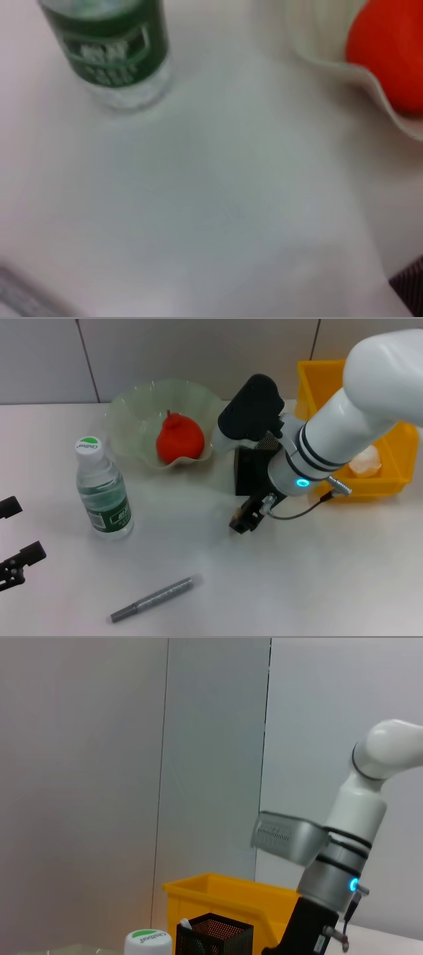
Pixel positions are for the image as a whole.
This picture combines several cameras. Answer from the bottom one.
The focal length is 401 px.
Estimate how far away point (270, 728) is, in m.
1.050
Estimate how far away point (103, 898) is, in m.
0.626
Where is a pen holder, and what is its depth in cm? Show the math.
Pixel: (215, 938)
Endpoints: (176, 934), (253, 934)
Size in pixels = 253 − 176 = 77 px
Real size ≈ 9.9 cm
Depth = focal length × real size ÷ size in pixels = 401 × 9.9 ÷ 77 = 51.6 cm
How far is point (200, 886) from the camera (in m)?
0.745
